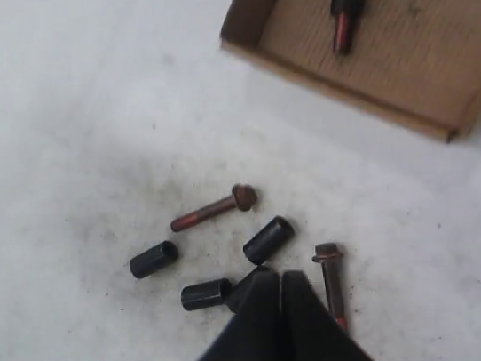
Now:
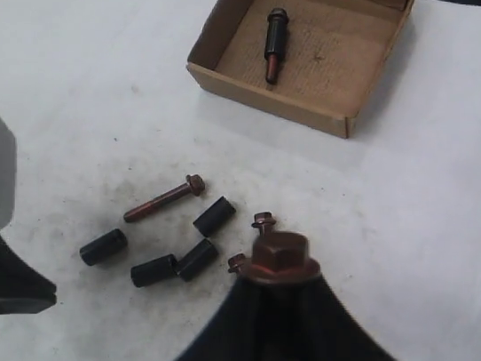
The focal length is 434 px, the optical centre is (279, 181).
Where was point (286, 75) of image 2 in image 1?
[365, 36]
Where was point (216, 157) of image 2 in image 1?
[270, 158]
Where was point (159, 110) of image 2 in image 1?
[201, 88]
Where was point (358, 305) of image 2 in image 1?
out of view
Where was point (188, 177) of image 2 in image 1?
[234, 189]
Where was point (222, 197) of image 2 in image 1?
[276, 218]
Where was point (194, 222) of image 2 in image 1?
[245, 249]
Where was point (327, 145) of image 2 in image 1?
[420, 150]
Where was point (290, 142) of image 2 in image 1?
[367, 143]
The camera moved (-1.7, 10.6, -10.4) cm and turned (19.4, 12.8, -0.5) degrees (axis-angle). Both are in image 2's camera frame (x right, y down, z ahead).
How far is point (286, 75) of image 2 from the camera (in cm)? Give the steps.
In image 1: (365, 36)
Lens distortion: small
Without the rotation = (365, 36) rotated by (-19.4, -12.8, 0.5) degrees = (265, 190)
Parallax in y = 190 - 75 = 115 px
Pixels from centre = 190 - 181 = 9 px
Depth = (focal length * move down - pixels from centre * move ahead) / parallax = (434 * 10.6 - 9 * (-10.4)) / 115 = (4600.4 - (-93.6)) / 115 = 4694 / 115 = 40.8 cm
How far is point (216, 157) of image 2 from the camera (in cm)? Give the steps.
In image 1: (270, 158)
Lens distortion: small
Without the rotation = (270, 158) rotated by (-19.4, -12.8, 0.5) degrees = (167, 310)
Parallax in y = 310 - 157 = 153 px
Pixels from centre = 310 - 181 = 129 px
Depth = (focal length * move down - pixels from centre * move ahead) / parallax = (434 * 10.6 - 129 * (-10.4)) / 153 = (4600.4 - (-1341.6)) / 153 = 5942 / 153 = 38.8 cm
